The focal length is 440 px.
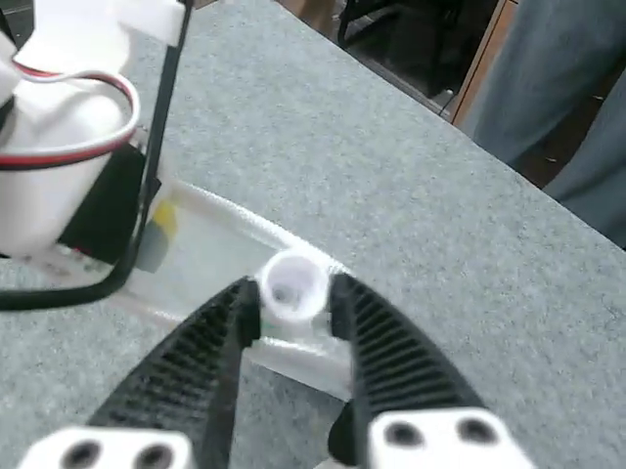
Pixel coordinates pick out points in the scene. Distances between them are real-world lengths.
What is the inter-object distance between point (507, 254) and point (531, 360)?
0.090 metres

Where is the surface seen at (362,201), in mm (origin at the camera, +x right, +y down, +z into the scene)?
(36, -29, 383)

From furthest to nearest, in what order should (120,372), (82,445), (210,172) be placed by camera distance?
(210,172), (120,372), (82,445)

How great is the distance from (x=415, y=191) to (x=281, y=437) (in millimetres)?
234

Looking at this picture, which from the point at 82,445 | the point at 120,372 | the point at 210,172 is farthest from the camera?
the point at 210,172

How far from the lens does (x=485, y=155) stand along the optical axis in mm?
435

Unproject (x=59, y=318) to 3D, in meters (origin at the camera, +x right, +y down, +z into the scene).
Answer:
(-0.173, 0.055, 0.292)

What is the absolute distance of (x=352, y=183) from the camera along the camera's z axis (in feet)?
1.294

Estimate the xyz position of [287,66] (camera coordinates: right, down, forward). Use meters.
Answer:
(-0.037, -0.184, 0.482)

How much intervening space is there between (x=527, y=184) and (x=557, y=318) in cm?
13.8

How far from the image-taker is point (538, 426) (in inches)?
11.35

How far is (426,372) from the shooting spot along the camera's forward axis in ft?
0.293

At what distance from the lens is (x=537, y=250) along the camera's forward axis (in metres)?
0.373

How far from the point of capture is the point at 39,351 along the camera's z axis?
0.278 metres

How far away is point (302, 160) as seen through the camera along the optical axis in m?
0.404

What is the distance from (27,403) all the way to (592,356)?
376 mm

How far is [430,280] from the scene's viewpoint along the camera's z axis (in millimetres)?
343

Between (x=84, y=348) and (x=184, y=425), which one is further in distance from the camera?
(x=84, y=348)

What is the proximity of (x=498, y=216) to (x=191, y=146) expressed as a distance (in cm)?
28.0

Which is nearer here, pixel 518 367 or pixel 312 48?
pixel 518 367

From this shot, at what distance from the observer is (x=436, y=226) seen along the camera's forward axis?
37.6 centimetres

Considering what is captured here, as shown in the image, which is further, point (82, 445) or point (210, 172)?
point (210, 172)

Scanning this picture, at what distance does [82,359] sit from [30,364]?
30 mm
